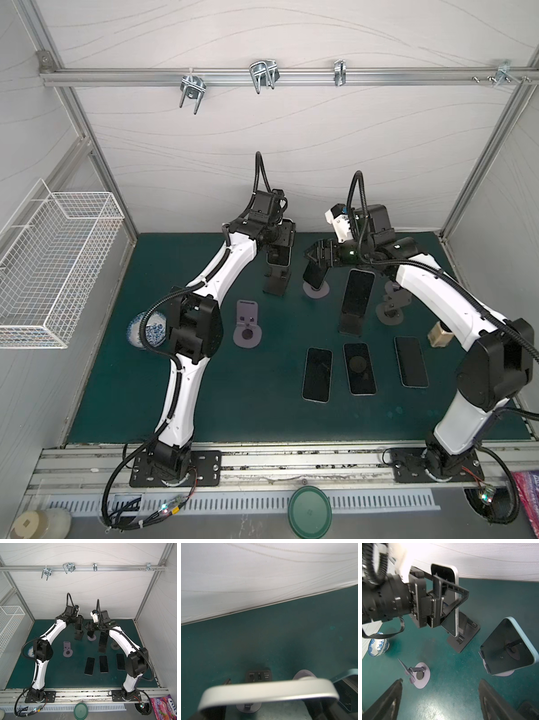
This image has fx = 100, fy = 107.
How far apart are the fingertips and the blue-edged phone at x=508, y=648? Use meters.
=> The fingertips are 0.136 m from the blue-edged phone at x=508, y=648.
